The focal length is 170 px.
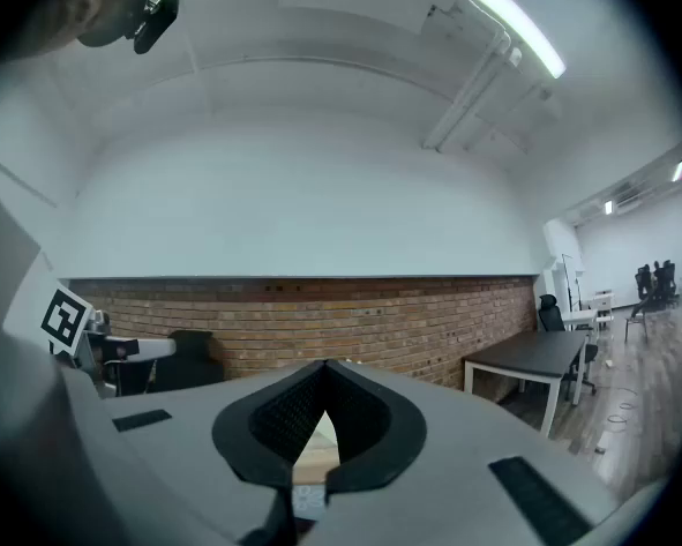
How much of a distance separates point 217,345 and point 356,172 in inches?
59.96

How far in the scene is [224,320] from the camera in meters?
0.929

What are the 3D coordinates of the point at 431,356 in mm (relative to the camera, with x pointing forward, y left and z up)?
(1166, -677, -617)

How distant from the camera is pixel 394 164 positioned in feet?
4.368

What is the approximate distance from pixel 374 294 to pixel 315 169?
985 millimetres

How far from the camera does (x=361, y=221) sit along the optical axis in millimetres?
1123

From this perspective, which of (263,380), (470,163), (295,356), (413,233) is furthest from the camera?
(470,163)

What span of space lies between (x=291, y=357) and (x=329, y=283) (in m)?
0.519

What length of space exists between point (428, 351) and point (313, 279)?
0.991 metres

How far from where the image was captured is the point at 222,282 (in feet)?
3.202

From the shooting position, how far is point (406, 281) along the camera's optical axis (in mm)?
1256

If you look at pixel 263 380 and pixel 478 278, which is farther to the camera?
pixel 478 278

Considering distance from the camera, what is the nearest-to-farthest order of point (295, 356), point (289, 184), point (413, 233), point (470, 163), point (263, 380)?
1. point (263, 380)
2. point (295, 356)
3. point (289, 184)
4. point (413, 233)
5. point (470, 163)

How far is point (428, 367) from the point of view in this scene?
1140 millimetres

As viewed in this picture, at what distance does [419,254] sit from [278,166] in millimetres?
1165

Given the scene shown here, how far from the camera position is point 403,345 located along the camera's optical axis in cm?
113.9

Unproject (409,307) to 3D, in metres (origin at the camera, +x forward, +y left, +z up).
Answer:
(1.213, -0.492, -0.249)

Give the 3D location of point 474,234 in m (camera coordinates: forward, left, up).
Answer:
(1.370, -1.217, 0.345)

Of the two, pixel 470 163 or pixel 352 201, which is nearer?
pixel 352 201

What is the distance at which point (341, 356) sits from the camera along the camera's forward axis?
40.80 inches

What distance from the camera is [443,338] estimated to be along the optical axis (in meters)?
1.221

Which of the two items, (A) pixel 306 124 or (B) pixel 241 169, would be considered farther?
(A) pixel 306 124

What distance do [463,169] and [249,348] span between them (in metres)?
2.609
